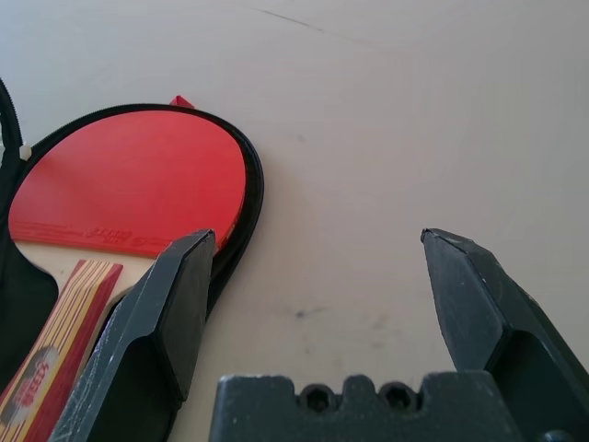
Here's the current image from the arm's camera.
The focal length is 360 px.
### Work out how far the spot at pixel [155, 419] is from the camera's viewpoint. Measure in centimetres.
7.7 cm or so.

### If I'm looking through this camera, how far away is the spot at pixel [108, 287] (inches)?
About 7.7 in.

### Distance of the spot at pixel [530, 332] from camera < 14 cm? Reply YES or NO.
YES

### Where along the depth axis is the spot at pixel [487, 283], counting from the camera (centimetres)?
The spot at pixel [487, 283] sits about 8.7 cm away.

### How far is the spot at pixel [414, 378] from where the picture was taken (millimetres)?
Somewhere near 195 mm.

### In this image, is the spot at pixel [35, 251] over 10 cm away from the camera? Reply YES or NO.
YES

